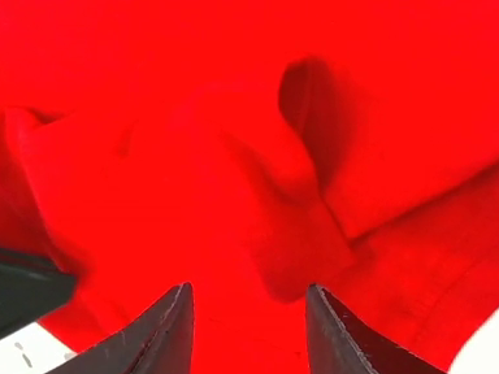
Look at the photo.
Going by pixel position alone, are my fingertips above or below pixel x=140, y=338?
above
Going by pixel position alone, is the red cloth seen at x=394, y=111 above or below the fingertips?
above
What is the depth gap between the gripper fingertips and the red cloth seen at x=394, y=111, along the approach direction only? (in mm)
43 mm
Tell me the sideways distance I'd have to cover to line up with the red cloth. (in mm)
43 mm to the right
